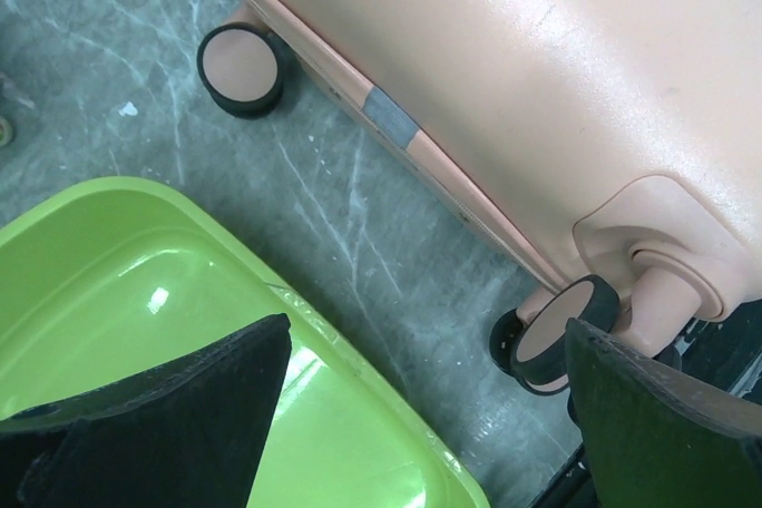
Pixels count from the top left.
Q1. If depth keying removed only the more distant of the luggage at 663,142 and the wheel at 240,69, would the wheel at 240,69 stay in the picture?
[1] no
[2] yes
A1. [1]

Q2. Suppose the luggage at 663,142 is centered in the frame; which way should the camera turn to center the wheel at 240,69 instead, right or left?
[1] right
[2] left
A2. [2]

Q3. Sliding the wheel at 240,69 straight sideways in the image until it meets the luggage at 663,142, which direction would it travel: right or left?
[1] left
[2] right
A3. [2]

